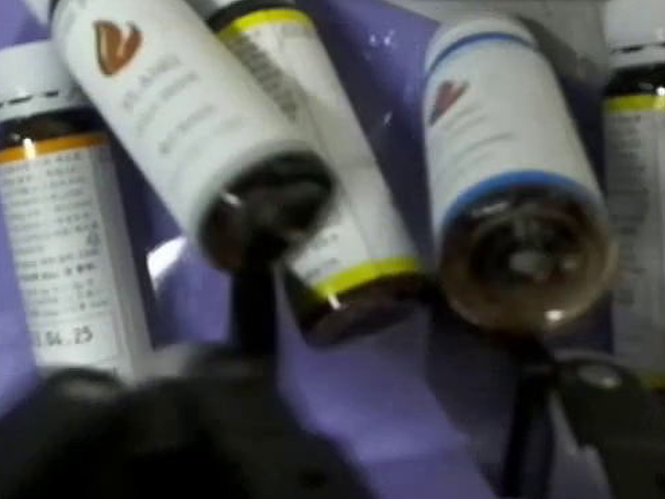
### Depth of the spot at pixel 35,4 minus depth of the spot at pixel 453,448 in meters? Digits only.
-0.034

